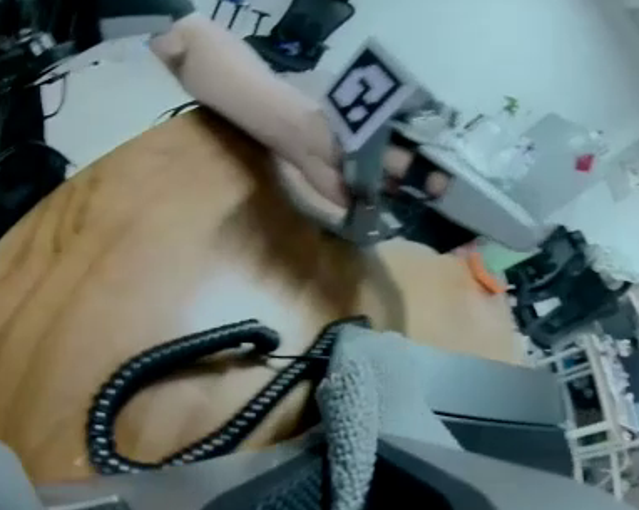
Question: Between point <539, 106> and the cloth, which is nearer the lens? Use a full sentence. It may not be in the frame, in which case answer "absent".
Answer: Between the cloth and point <539, 106>, the one closer to the camera is the cloth.

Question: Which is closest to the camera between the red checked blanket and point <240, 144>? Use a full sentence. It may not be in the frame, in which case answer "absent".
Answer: absent

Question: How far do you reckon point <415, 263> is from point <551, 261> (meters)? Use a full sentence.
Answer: Point <415, 263> and point <551, 261> are 2.349 m apart.

